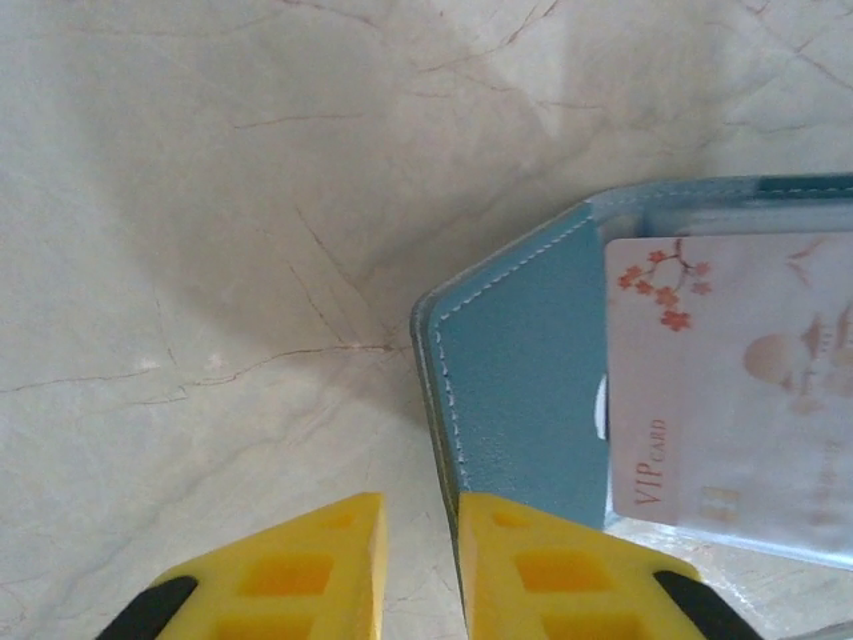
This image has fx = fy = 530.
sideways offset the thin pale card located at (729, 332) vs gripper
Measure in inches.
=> Right 2.5 inches.
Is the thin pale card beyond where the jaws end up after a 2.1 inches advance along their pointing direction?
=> No.
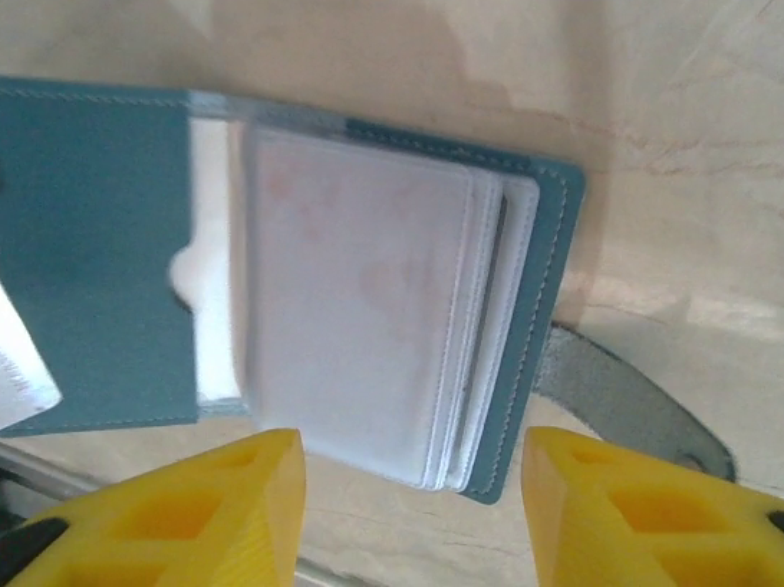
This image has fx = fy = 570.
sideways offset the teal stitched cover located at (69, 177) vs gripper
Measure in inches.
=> Left 3.2 inches.
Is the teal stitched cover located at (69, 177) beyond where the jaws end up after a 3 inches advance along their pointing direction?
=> No.
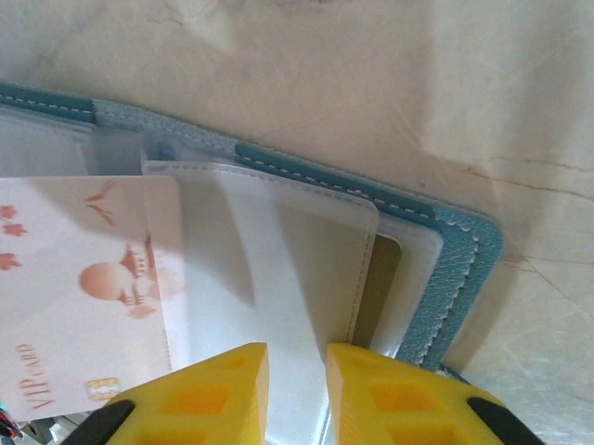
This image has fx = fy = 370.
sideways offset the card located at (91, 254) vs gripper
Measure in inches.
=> Left 2.0 inches.
